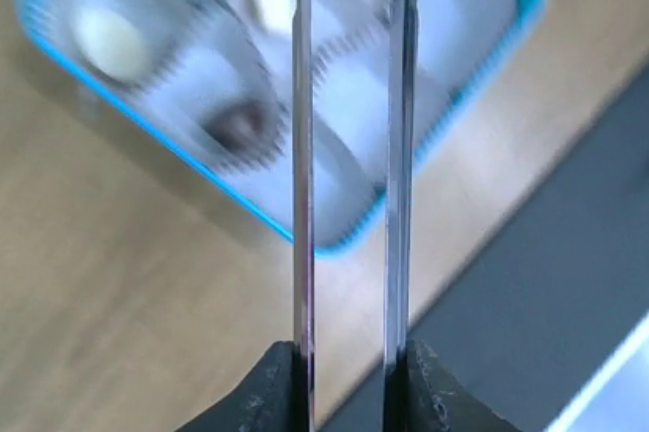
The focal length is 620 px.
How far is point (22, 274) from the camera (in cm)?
33.1
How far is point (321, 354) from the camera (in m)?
0.371
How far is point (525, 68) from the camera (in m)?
0.368
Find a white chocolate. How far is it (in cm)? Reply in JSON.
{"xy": [112, 46], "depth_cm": 30.5}
